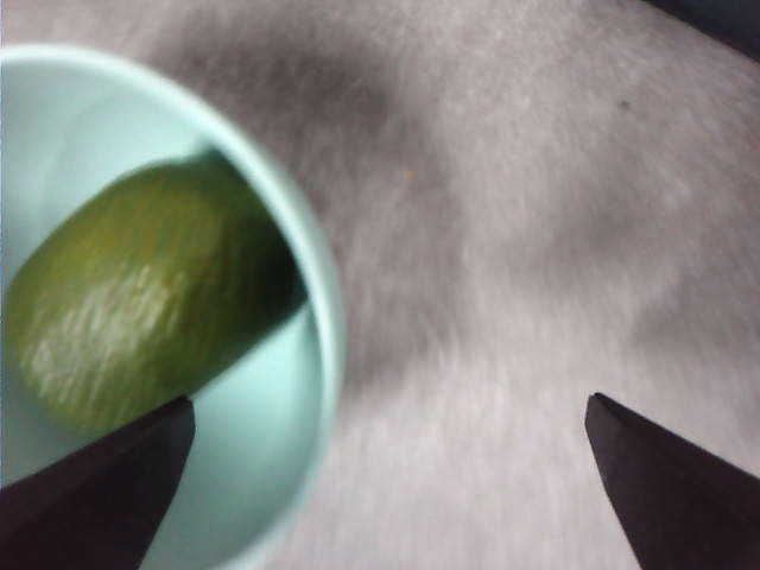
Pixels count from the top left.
To reach the horizontal middle of the picture, the pale teal bowl @ (88, 115) must slide right.
The way the avocado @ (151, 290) must go, vertically in the frame, to land at the pale teal bowl @ (88, 115) is up.
For horizontal centring in the image, the avocado has to move to the right.
